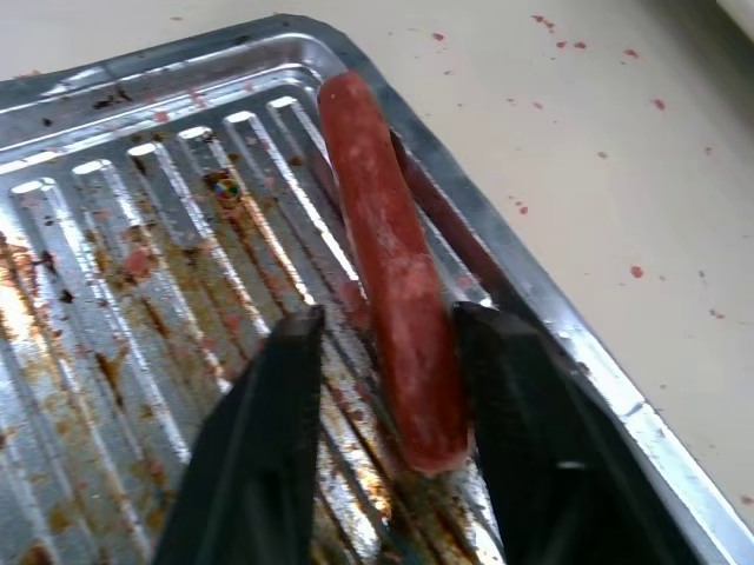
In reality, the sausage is 1.6 centimeters wide.
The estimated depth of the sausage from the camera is 9.6 centimeters.
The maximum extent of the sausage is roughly 9.5 centimeters.
